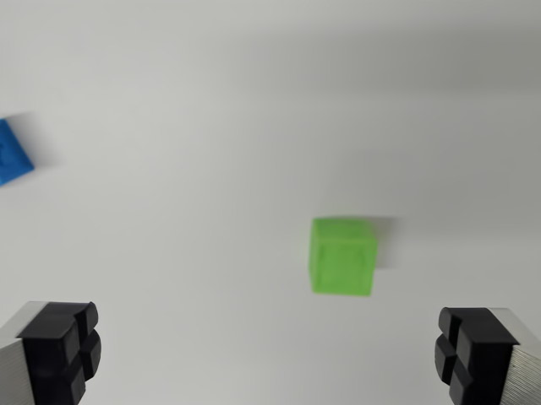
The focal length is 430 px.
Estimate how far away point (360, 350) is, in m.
0.467
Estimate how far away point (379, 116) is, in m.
0.391
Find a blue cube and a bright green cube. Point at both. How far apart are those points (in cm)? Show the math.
Blue cube: pixel (13, 153), depth ~ 38.7 cm
Bright green cube: pixel (342, 256), depth ~ 37.9 cm
Gap in the image plane ~ 30.9 cm
Depth gap = 38.7 - 37.9 = 0.8 cm
Distance = sqrt(gap in the image plane**2 + depth gap**2) = sqrt(30.9**2 + 0.8**2) = 30.9 cm
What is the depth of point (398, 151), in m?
0.401
